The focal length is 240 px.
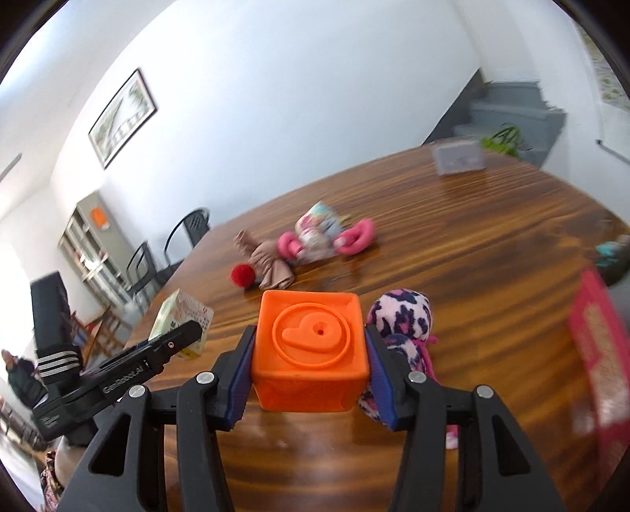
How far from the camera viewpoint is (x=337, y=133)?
164.7 cm

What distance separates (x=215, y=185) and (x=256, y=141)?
57.1 centimetres

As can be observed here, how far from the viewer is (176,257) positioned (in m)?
2.537

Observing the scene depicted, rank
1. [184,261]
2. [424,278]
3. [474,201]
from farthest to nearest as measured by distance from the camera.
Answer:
[184,261]
[474,201]
[424,278]

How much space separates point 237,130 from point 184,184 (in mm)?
776

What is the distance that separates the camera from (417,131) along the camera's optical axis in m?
1.521

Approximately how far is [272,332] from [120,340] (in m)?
3.353

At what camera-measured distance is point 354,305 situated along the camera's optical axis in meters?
0.122

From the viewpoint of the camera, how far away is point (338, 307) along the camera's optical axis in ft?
0.398

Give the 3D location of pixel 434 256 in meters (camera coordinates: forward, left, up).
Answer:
(0.252, -0.143, 0.013)

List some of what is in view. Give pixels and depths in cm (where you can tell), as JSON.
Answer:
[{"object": "orange cube", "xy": [311, 351], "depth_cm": 10.1}, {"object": "red box", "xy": [599, 347]}]

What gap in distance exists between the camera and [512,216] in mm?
234

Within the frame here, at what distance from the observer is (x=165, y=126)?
1684mm

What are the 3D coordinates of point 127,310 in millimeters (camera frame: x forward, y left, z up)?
(2782, 2686, -623)

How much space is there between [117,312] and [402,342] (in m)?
3.820

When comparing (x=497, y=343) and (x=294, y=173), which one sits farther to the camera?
(x=294, y=173)

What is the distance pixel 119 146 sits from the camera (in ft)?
5.873

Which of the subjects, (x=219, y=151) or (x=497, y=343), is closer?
(x=497, y=343)
